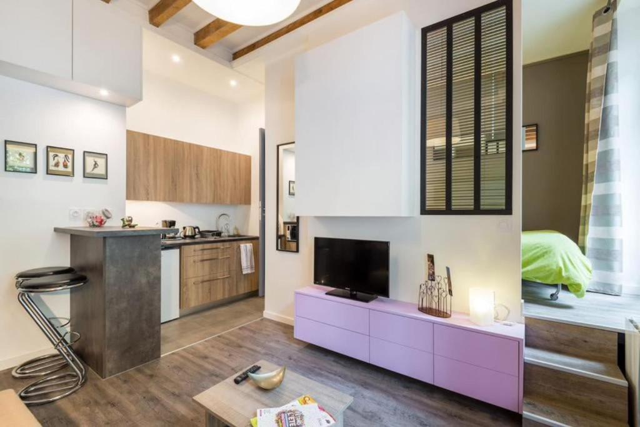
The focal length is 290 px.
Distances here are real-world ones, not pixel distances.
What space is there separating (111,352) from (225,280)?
1845 millimetres

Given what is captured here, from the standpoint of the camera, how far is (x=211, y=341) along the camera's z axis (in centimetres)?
298

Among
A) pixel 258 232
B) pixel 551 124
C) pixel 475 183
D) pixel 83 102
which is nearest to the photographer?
pixel 475 183

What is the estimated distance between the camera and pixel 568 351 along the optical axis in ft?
6.59

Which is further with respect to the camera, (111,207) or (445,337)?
(111,207)

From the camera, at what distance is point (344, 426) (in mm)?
1814

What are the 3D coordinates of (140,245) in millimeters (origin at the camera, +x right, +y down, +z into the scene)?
(-1547, 274, 2471)

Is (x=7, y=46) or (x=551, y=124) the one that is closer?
(x=7, y=46)

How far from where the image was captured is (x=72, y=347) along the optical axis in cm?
270

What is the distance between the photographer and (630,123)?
2781 millimetres

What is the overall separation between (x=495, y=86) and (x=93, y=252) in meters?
3.51

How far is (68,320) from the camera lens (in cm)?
274

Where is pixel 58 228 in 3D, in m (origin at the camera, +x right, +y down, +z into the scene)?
(-2.39, 0.14, 2.62)

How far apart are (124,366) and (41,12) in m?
3.04

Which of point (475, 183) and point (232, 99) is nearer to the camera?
point (475, 183)

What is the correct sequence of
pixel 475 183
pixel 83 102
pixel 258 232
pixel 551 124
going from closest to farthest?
pixel 475 183 → pixel 83 102 → pixel 551 124 → pixel 258 232

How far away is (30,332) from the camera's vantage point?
256 cm

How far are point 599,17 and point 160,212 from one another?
5.59m

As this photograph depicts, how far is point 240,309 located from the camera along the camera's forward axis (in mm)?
3998

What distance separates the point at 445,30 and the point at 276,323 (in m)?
3.48

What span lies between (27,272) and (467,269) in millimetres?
3486

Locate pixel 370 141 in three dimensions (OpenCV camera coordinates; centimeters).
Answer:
(44, -62, 248)

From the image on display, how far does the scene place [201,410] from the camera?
197 centimetres
